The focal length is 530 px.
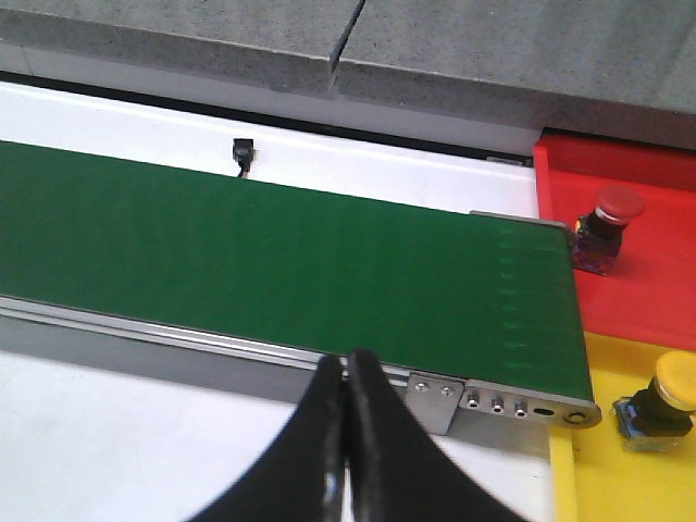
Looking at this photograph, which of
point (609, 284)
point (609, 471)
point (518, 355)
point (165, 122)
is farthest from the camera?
point (165, 122)

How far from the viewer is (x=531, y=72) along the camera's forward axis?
1.749 ft

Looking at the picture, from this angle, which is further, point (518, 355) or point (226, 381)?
point (226, 381)

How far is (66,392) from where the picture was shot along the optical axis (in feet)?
1.244

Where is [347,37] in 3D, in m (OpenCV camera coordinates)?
(0.003, -0.223, 0.569)

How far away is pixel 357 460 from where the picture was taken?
0.085 meters

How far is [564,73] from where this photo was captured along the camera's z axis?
1.756 feet

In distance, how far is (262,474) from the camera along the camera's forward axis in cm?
7.0

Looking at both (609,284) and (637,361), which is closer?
(637,361)

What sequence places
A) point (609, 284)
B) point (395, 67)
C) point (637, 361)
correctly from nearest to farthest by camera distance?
point (637, 361), point (609, 284), point (395, 67)

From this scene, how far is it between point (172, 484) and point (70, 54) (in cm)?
48.6

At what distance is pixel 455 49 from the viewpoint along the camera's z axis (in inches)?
22.00

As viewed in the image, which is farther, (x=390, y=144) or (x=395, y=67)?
(x=390, y=144)

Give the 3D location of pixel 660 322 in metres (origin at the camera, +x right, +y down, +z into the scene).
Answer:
(0.259, 0.061, 0.444)

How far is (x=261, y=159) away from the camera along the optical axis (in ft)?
1.866

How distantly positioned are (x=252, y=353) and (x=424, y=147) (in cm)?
34.6

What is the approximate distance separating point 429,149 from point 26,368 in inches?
16.97

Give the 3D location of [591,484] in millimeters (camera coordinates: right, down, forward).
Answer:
(161, 154, 352)

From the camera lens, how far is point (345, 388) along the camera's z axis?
95mm

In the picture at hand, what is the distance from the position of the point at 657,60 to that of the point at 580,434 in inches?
16.17

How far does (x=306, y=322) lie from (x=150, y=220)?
14.7 cm

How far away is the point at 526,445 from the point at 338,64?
380mm

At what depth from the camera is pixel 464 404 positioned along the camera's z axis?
0.328 meters
